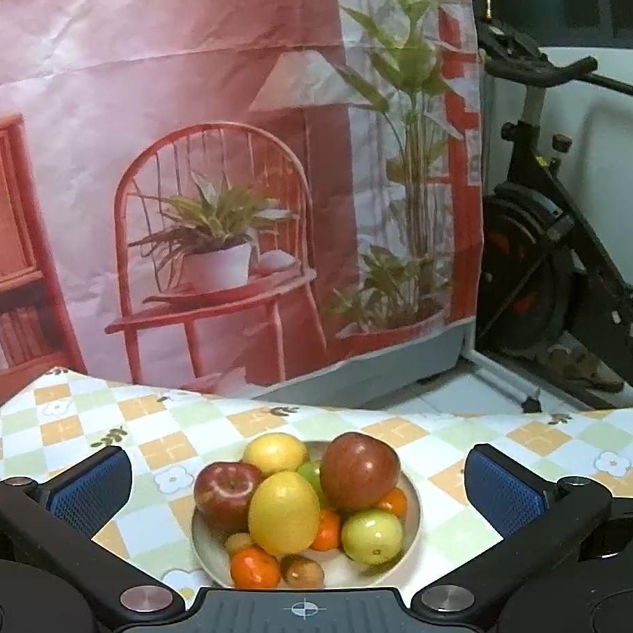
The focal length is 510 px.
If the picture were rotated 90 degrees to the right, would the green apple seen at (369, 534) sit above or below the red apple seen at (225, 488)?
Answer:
below
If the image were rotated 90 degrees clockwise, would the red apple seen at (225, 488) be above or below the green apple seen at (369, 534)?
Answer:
above
